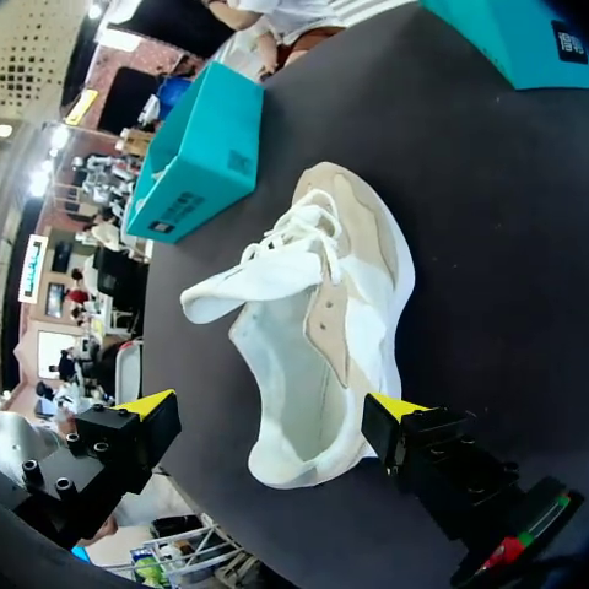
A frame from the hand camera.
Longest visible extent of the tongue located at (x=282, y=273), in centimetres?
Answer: 8.7 cm.
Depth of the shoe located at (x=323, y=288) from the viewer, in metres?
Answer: 0.151 m.
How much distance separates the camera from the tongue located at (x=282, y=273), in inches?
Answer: 5.4 in.
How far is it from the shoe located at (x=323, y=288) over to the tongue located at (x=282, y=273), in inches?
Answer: 1.1 in.
